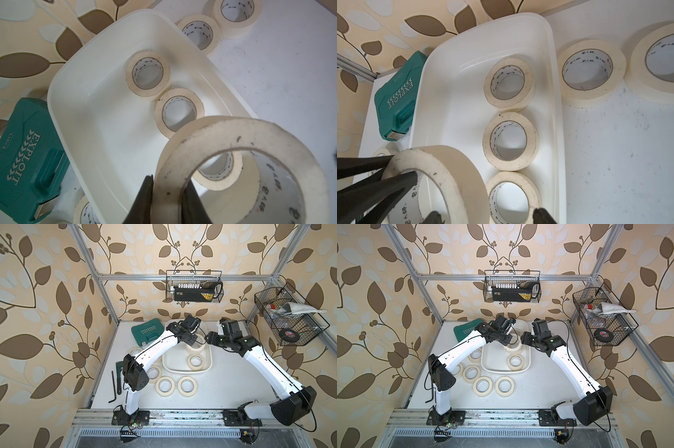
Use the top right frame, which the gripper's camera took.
Input: Q: how far are the fingertips from the storage box at pixel <556, 121>?
A: 136 mm
B: 195 mm
Output: B: 195 mm
